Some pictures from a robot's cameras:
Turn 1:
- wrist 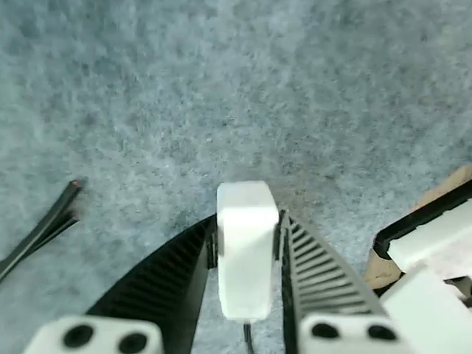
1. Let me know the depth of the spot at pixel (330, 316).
about 3.0 inches
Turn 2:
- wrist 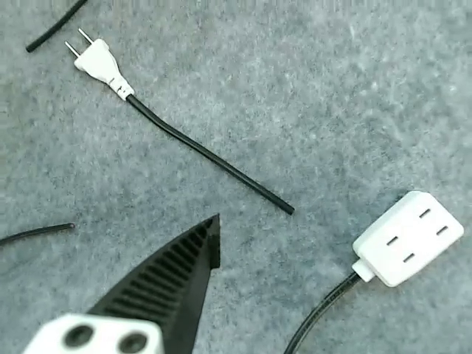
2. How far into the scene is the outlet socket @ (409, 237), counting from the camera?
about 6.8 inches
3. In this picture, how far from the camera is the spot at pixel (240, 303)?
about 8.1 inches
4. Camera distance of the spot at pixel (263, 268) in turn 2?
about 8.0 inches
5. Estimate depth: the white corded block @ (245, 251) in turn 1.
about 4.9 inches
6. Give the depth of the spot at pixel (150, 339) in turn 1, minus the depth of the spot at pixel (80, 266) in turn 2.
-6.0 inches
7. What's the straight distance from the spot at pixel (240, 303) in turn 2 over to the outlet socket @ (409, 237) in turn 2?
about 4.1 inches
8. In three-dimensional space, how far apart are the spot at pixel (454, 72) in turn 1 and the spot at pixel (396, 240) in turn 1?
about 3.5 inches
